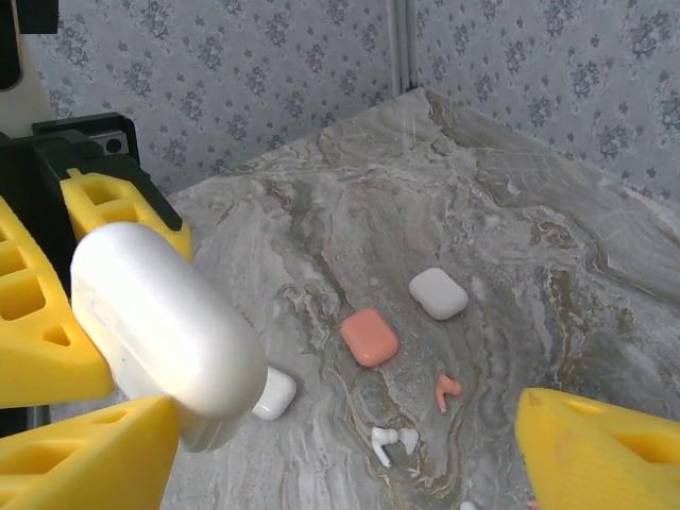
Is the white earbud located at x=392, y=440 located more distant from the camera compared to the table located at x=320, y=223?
No

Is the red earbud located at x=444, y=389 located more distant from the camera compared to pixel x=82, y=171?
Yes

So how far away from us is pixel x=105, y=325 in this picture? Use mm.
97 millimetres

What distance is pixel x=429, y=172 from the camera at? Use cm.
60.6 centimetres

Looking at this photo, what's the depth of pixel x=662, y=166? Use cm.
49.4 centimetres

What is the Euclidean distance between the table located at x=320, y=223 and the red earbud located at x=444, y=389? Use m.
0.283 metres

